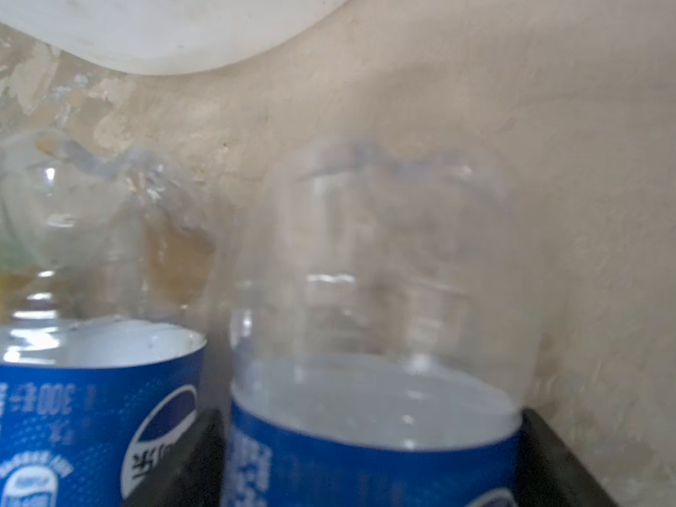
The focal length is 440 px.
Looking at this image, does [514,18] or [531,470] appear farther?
[514,18]

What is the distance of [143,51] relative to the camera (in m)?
0.14

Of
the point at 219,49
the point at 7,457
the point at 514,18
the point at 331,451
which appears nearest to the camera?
the point at 331,451

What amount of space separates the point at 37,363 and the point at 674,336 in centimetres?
14.3

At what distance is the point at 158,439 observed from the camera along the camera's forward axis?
0.11 metres

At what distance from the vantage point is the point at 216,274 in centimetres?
14.8

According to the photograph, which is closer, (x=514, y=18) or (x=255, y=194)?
(x=514, y=18)

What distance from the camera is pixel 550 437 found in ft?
0.29

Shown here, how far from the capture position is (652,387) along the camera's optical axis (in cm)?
10.5

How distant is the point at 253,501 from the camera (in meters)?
0.08

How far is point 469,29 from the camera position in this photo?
0.12m

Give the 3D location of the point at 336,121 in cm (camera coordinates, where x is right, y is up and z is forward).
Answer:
(0.0, 4.0, 13.6)

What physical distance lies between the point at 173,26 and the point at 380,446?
120mm

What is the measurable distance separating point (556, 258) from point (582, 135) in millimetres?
32

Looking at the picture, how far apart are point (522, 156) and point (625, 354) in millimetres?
53

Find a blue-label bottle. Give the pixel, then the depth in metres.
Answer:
[375,472], 0.074 metres

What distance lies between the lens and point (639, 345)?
106 mm

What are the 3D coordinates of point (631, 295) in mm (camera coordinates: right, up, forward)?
(74, -10, 107)
